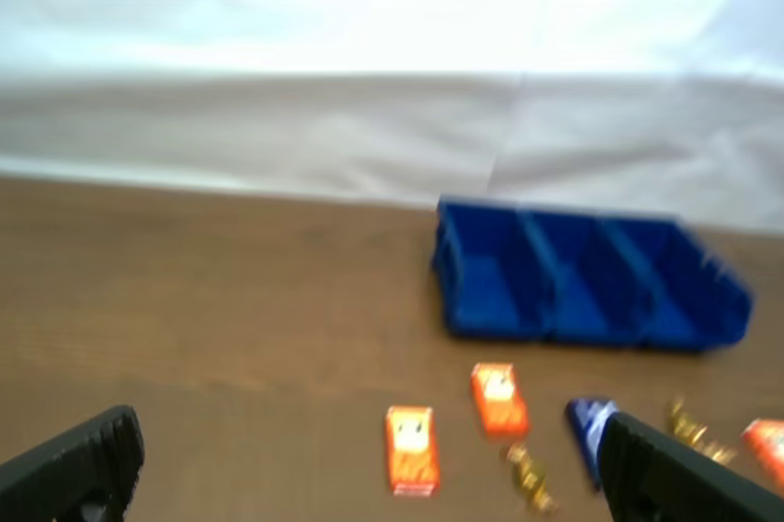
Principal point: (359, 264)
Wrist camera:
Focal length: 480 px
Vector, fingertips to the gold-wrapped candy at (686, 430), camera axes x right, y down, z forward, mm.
(287, 110, 316)
